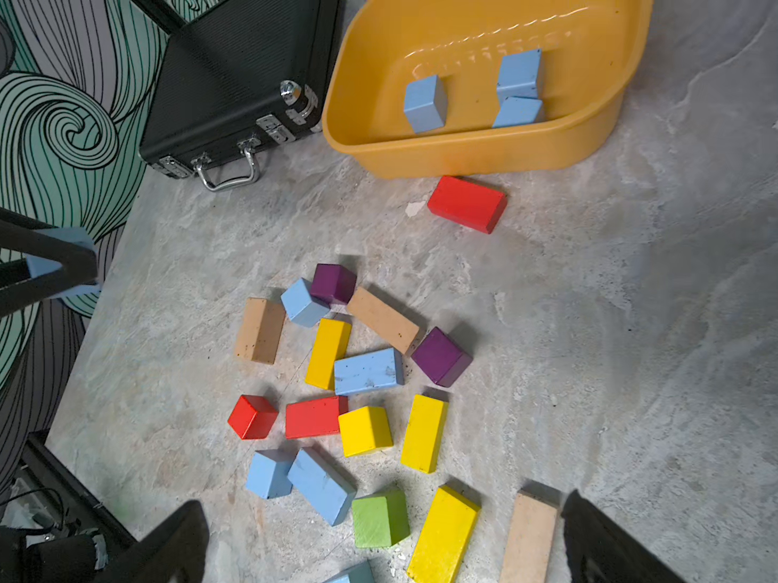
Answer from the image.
In image coordinates, the yellow bar at pixel (x=442, y=542) lies on the following side of the gripper: right.
the way the tan bar at pixel (x=522, y=565) has to move sideways to be horizontally centred in the shot: left.
Increasing the gripper's distance from the purple cube at pixel (x=332, y=282) requires a lateral move to the right.
